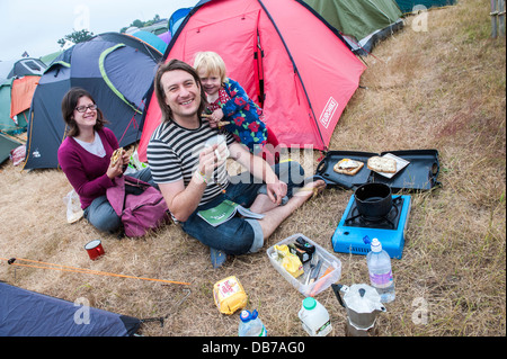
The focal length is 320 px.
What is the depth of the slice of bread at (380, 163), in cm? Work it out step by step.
Edges: (367, 163), (396, 164)
True span ≈ 22.0 cm
Apparent span = √((396 − 367)² + (164 − 163)²) = 29 px
Distance = focal length × true span ÷ apparent span = 320 × 22.0 ÷ 29 = 242.8 cm
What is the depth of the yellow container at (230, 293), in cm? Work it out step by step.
Edges: (221, 279), (237, 311)
True span ≈ 18.6 cm
Apparent span = √((237 − 221)² + (311 − 279)²) = 36 px
Distance = focal length × true span ÷ apparent span = 320 × 18.6 ÷ 36 = 165.3 cm
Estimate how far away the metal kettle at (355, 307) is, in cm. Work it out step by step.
Edges: (345, 284), (366, 331)
True span ≈ 20.9 cm
Apparent span = √((366 − 345)² + (331 − 284)²) = 51 px
Distance = focal length × true span ÷ apparent span = 320 × 20.9 ÷ 51 = 131.1 cm
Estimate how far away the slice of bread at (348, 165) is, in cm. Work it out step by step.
Edges: (335, 164), (360, 169)
True span ≈ 20.6 cm
Apparent span = √((360 − 335)² + (169 − 164)²) = 25 px
Distance = focal length × true span ÷ apparent span = 320 × 20.6 ÷ 25 = 263.7 cm
